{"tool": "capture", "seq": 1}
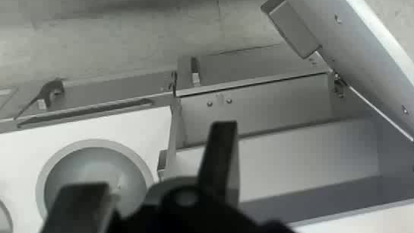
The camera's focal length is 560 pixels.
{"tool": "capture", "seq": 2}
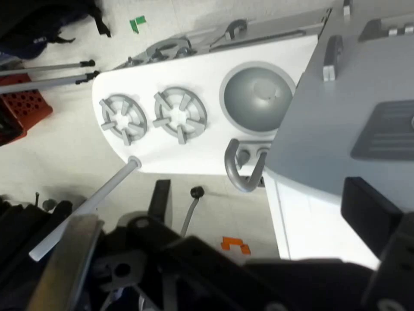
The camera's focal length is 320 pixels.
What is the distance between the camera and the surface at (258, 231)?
Its depth is about 145.0 centimetres.

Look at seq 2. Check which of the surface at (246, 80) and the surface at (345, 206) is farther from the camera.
The surface at (246, 80), I'd say.

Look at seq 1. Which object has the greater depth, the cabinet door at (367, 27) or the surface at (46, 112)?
The more distant is the surface at (46, 112).

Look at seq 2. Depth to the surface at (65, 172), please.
Around 183.6 centimetres.

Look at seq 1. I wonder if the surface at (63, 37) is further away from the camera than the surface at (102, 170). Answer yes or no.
Yes

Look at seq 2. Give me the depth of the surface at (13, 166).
Somewhere near 204.1 centimetres.

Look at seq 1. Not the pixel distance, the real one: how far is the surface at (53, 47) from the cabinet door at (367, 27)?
It comes to 89.4 centimetres.

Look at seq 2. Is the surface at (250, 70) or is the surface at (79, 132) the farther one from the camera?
The surface at (79, 132) is further.

